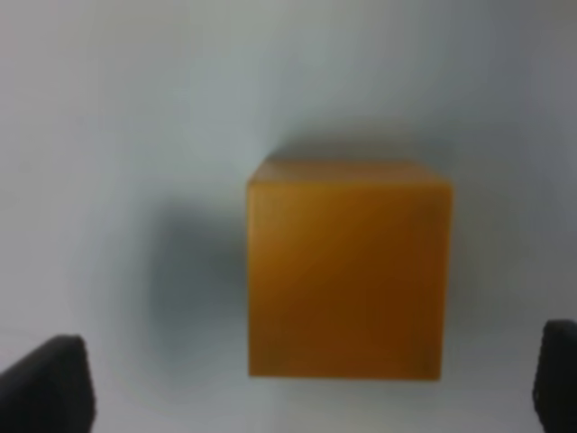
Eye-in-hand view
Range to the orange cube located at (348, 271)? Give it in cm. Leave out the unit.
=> 10.7
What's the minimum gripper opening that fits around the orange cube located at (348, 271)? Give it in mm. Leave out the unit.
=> 39
